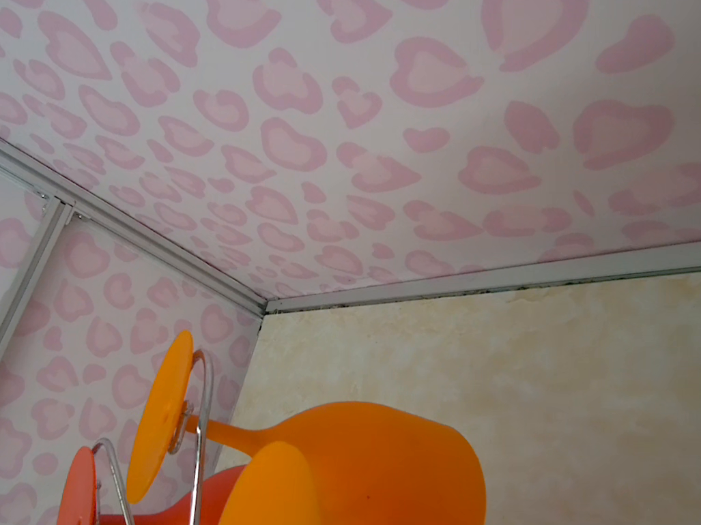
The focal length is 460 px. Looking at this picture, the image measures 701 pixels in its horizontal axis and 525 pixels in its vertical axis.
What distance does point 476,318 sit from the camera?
0.53 meters

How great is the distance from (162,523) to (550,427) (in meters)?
0.33

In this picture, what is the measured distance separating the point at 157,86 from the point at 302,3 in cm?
18.8

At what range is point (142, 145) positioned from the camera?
546mm

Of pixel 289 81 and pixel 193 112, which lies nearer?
pixel 289 81

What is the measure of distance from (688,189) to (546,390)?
6.95 inches

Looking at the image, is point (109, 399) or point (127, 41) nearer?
point (127, 41)

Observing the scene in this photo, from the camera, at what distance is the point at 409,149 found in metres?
0.44

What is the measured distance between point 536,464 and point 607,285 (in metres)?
0.16

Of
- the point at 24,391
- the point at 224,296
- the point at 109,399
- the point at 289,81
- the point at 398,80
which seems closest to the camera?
the point at 398,80

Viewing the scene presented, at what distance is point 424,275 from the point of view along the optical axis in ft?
2.06

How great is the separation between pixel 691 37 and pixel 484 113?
115 millimetres

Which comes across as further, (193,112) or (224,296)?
(224,296)

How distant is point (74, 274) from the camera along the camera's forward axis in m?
0.68

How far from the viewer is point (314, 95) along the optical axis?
41.5cm

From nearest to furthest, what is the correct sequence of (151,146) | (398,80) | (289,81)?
(398,80) < (289,81) < (151,146)

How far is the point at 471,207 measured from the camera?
48.8cm

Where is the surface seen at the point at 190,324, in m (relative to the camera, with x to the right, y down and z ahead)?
(-0.299, 0.108, 0.811)

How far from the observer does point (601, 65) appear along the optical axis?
13.39 inches

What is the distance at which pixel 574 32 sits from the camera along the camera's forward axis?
326mm

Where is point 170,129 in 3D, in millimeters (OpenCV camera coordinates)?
(-203, -139, 504)

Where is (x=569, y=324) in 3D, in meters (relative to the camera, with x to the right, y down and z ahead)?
(0.193, 0.056, 0.463)

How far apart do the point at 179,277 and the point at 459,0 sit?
2.091 ft
